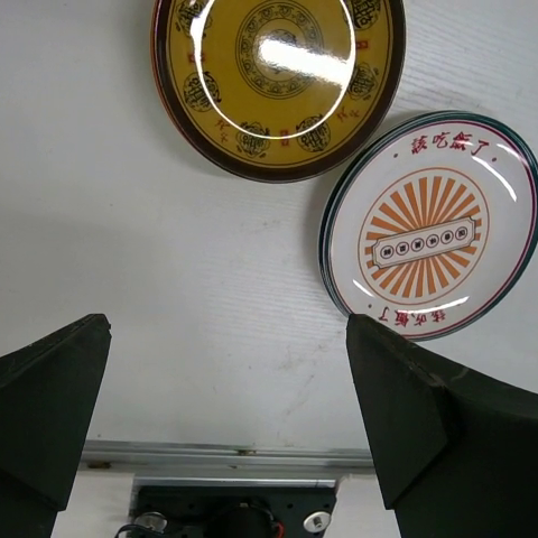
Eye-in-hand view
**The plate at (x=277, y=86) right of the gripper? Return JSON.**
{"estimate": true}

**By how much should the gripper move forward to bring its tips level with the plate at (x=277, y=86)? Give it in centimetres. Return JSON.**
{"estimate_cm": 17.9}

